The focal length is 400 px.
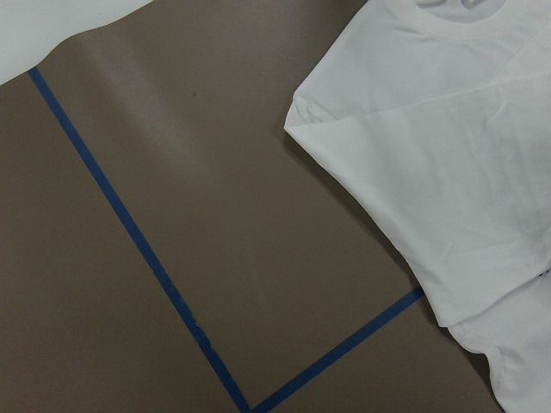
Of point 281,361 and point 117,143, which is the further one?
point 117,143

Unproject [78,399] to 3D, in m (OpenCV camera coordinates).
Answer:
(-0.171, 0.166, 0.347)

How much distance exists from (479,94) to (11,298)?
494mm

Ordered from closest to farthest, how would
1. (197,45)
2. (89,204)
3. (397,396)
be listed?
1. (397,396)
2. (89,204)
3. (197,45)

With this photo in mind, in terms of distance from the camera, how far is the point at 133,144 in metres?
0.392

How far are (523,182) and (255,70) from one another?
0.289 m

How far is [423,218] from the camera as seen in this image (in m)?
0.380

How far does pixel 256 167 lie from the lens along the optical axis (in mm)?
392

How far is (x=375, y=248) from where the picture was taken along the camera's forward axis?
1.243 feet

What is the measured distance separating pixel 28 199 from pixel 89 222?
0.209 feet

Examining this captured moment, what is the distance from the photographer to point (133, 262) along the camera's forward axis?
0.371m

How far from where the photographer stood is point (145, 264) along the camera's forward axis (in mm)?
371

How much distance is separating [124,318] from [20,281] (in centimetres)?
10.3

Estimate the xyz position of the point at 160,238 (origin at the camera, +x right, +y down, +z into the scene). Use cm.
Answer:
(-10.8, 2.8, 37.6)

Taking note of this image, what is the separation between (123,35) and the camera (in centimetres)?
41.5

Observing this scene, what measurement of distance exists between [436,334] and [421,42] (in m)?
0.294

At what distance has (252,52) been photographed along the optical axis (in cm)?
41.6

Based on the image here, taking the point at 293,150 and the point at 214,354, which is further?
the point at 293,150

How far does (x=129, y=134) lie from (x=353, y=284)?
260 mm

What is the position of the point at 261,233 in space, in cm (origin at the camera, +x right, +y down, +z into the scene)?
(-1.4, 2.3, 37.9)

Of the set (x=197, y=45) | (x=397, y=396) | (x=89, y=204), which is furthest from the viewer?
(x=197, y=45)

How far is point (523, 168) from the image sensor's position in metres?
0.394
